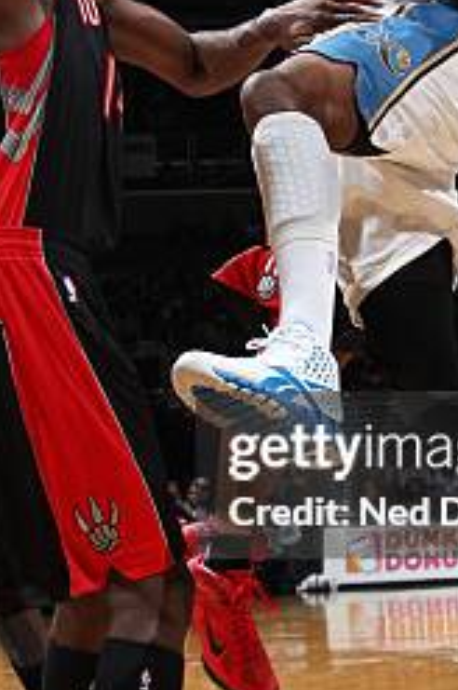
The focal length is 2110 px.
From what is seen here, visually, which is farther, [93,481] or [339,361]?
[339,361]

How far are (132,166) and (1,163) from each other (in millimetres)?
23661

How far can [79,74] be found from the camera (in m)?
4.30

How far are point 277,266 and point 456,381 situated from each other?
510 mm

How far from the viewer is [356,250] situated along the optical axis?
191 inches

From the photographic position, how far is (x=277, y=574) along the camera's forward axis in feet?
59.3

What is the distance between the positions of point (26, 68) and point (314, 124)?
27.2 inches

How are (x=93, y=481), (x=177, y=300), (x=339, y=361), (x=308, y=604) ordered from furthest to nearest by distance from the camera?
(x=177, y=300) > (x=308, y=604) > (x=339, y=361) > (x=93, y=481)

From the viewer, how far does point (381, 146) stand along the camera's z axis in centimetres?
467

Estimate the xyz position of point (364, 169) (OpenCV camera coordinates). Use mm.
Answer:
(307, -399, 4760)

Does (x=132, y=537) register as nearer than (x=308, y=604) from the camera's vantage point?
Yes

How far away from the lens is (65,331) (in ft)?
13.8

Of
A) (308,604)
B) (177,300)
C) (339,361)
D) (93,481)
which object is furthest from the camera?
(177,300)

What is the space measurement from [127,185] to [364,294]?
901 inches

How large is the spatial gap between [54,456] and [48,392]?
0.13 meters

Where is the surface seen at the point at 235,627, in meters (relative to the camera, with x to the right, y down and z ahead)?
(0.02, 0.70, 5.35)

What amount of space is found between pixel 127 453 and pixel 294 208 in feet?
2.28

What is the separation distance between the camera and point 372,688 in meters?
10.1

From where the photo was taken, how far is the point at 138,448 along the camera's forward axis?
423 centimetres

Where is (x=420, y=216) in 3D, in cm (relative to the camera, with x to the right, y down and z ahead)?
(44, -29, 482)

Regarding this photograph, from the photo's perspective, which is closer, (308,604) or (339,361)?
(339,361)

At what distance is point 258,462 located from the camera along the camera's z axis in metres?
4.73

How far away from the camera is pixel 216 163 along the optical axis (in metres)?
28.0
